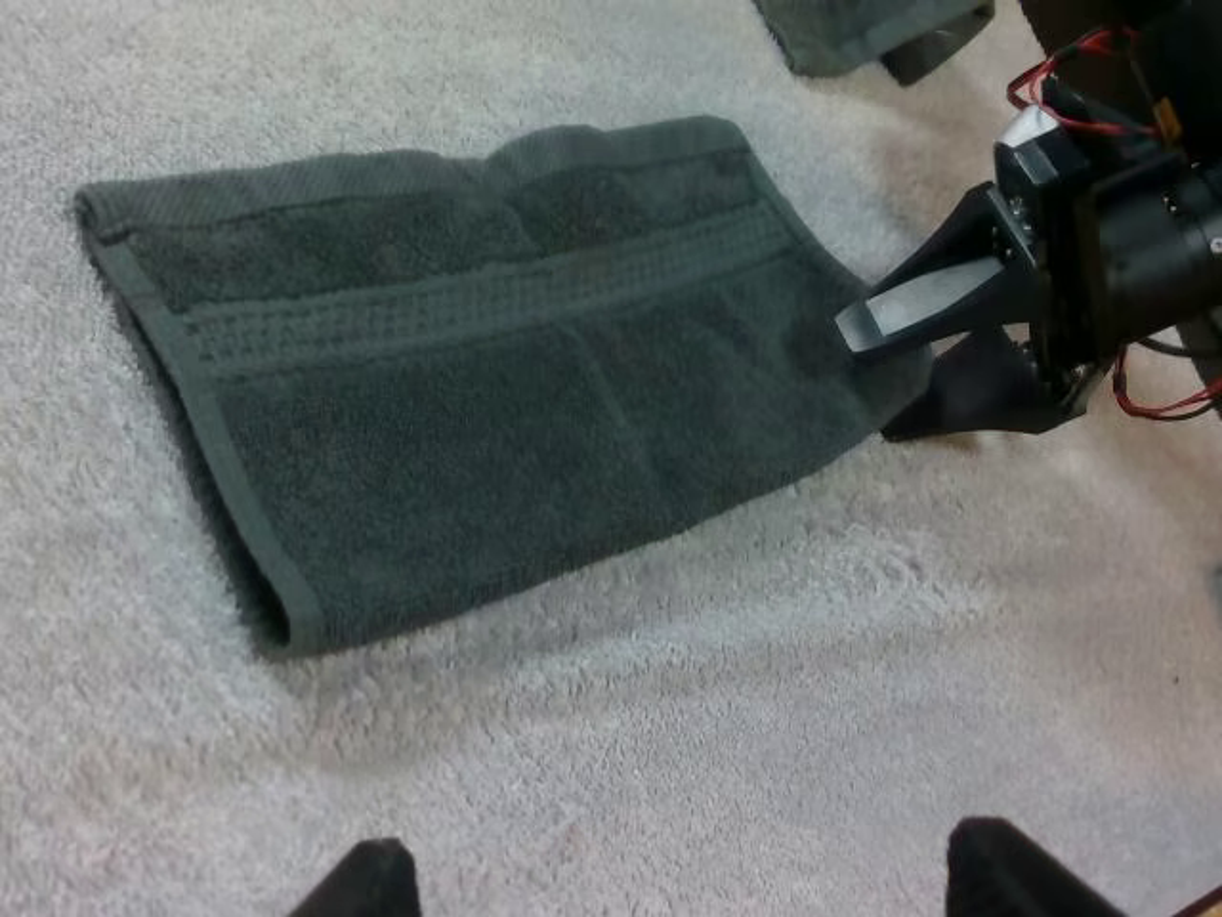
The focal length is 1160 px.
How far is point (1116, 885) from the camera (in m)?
0.419
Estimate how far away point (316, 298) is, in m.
0.327
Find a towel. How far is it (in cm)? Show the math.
Position in the image: (464, 381)
Edges: (456, 161), (599, 556)
Span in pixels = √((599 - 456)² + (556 - 161)²) = 420 px
True span ≈ 13.6 cm
Distance = focal length × true span / span in pixels = 1160 × 13.6 / 420 = 37.6 cm
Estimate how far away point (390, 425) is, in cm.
32.3
